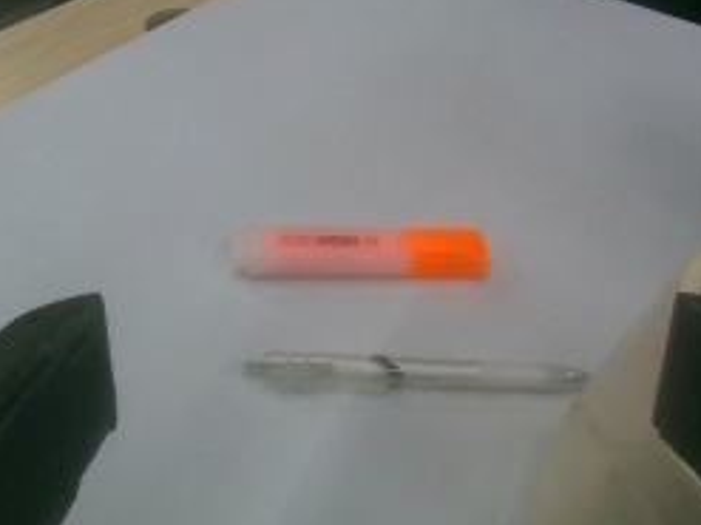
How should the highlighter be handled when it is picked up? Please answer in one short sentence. Grasp it gently across the middle of its barrel so that the cap is not pulled off.
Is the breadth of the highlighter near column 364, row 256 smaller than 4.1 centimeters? yes
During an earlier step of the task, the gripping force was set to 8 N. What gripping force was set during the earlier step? 8 N
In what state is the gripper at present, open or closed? The gripper is open.
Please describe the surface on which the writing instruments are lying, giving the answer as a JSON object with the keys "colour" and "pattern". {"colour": "pale grey-white", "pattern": "plain"}
